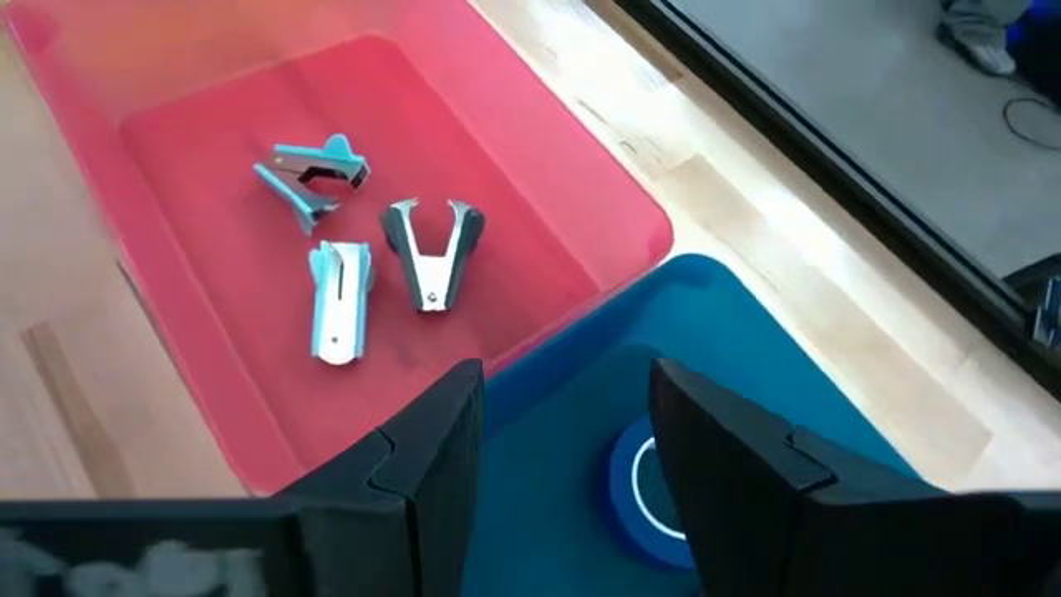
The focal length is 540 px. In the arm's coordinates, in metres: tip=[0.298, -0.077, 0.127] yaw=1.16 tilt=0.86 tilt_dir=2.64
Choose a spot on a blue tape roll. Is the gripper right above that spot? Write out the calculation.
Blue tape roll: pixel (639, 481)
Spot straight below the gripper: (521, 492)
Error right in the image ~ 0.045 m
Error up in the image ~ 0.001 m
Image right, in the arm's axes = (cos(yaw), sin(yaw)) = (cos(1.16), sin(1.16)) = (0.399, 0.917)
Image up, in the arm's axes = (-sin(yaw), cos(yaw)) = (-0.917, 0.399)
Move = error right * image right + error up * image up = 0.045 * (0.399, 0.917) + 0.001 * (-0.917, 0.399) = (0.017, 0.042) m
Target = tip + move = (0.298, -0.077) + (0.017, 0.042) = (0.315, -0.035) m
Distance to move = sqrt(0.017**2 + 0.042**2) = 0.045 m
Lined up (within 0.02 m)? 0.045 >= 0.02, so no
